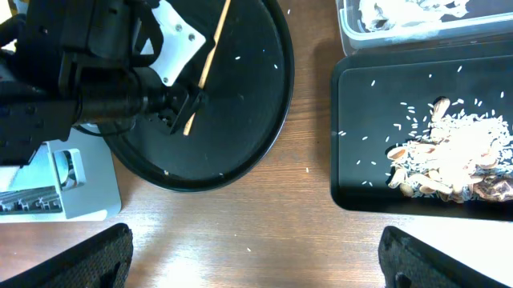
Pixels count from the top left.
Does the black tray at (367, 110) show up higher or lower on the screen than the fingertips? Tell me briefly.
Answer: In the image, the black tray at (367, 110) appears higher than the fingertips.
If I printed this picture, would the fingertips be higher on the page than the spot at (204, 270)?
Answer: Yes.
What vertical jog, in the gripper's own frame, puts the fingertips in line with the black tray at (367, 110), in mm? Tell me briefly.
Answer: Shift 31 millimetres down.
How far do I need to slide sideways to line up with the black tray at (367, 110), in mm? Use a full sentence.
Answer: Measured sideways from the fingers, the position of the black tray at (367, 110) is 146 millimetres to the right.
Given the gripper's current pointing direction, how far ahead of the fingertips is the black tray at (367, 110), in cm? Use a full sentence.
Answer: The forward offset of the black tray at (367, 110) from the gripper's fingertips along the gripper's pointing direction is 25.6 centimetres.
